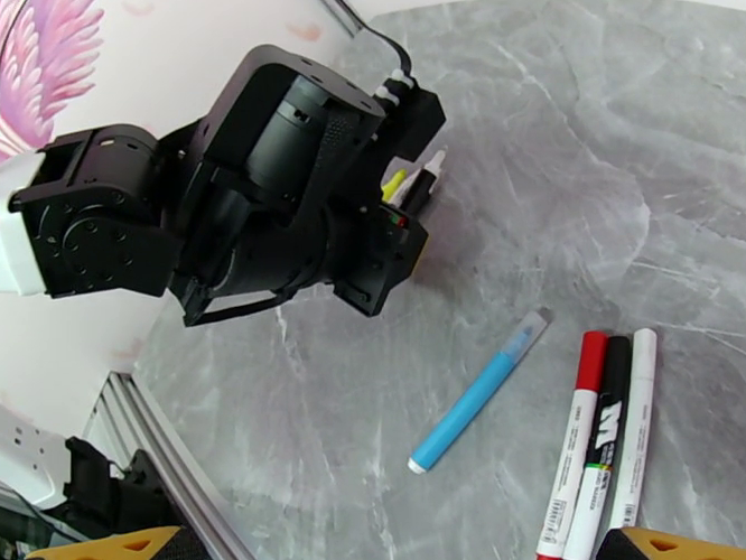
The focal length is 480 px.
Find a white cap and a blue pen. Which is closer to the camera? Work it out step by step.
White cap: at (643, 339), depth ≈ 25.8 cm
Blue pen: at (497, 371), depth ≈ 30.8 cm
Depths: 25.8 < 30.8
Answer: white cap
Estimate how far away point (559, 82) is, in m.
0.398
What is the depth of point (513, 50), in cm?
45.4
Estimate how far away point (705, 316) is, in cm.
25.2
